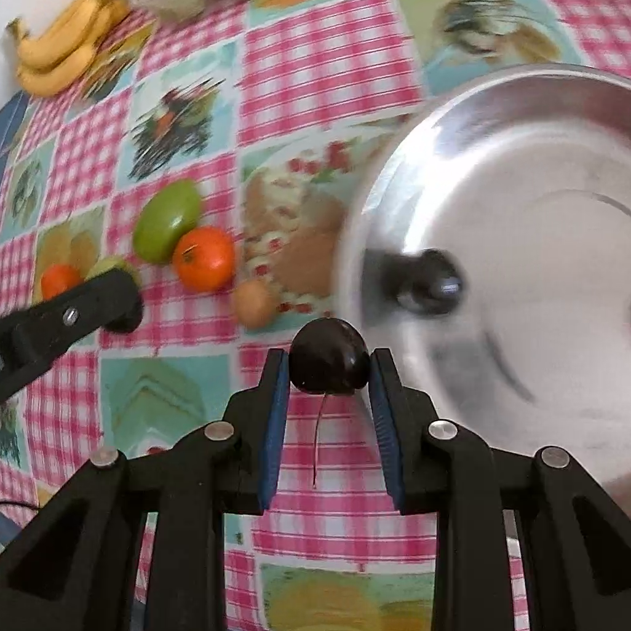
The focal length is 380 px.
Tell me how far into the scene the smaller orange near <205, 253> sits, measured from the camera.
about 0.190 m
Determine the physical width of the dark cherry near <328, 355>.
about 0.026 m
How far does the camera sit from the silver plate near <567, 192>?
about 0.165 m
What's the length of the vector from the silver plate near <567, 192> to the dark cherry near <328, 355>?
about 0.150 m
